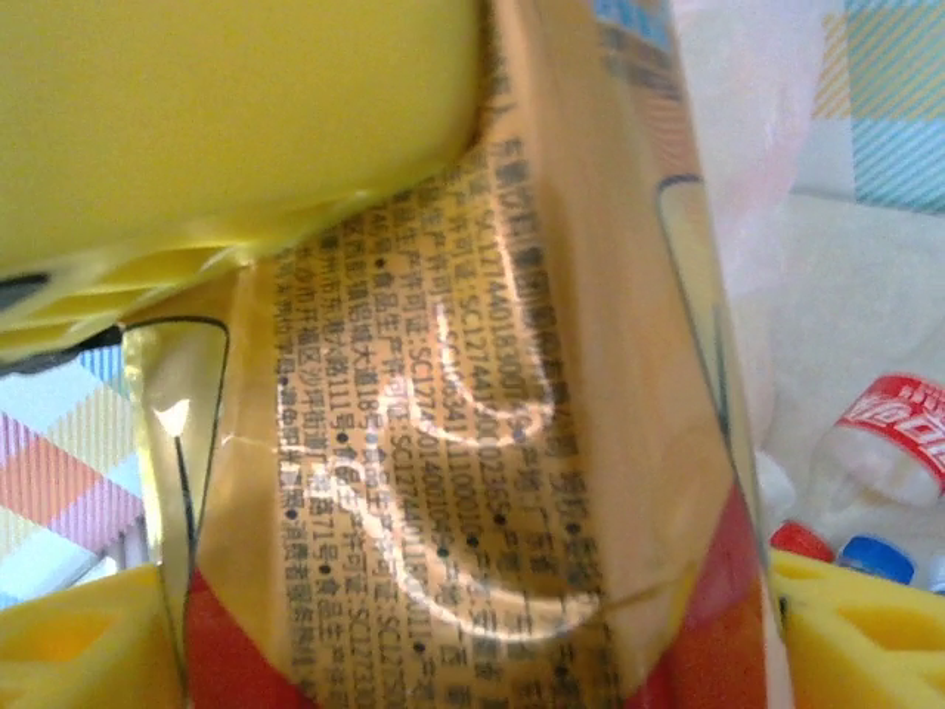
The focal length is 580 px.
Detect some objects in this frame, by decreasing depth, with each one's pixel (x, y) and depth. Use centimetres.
- plastic bottle: [778, 497]; 32.9 cm
- plastic bottle: [885, 454]; 32.0 cm

